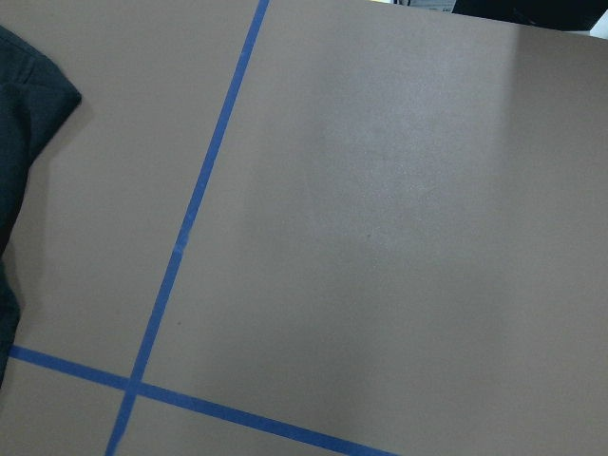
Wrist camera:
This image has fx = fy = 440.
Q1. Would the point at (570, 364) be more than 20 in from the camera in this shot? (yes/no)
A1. No

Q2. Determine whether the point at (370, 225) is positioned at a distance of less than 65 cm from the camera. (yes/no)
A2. Yes

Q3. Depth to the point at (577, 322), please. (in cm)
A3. 34.7 cm

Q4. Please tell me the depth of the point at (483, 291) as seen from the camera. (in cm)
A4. 35.7 cm

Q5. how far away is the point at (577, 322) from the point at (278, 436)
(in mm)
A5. 251 mm

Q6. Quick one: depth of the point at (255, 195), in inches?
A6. 15.3 in

